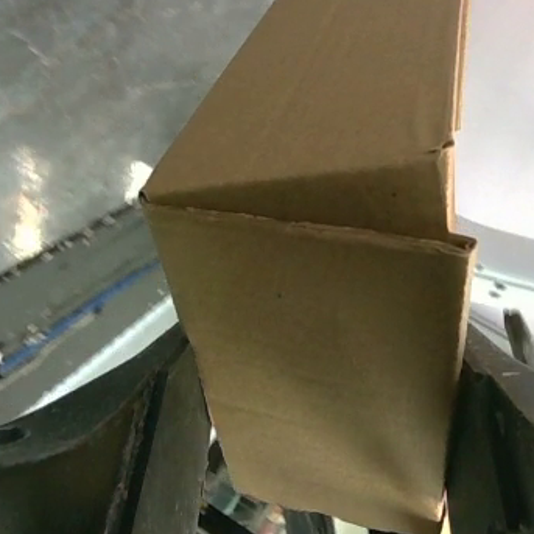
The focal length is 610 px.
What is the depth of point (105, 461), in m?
0.064
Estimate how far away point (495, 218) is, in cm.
79.9
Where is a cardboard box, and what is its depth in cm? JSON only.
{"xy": [299, 198], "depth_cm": 8.9}
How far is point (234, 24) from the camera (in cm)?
34.9
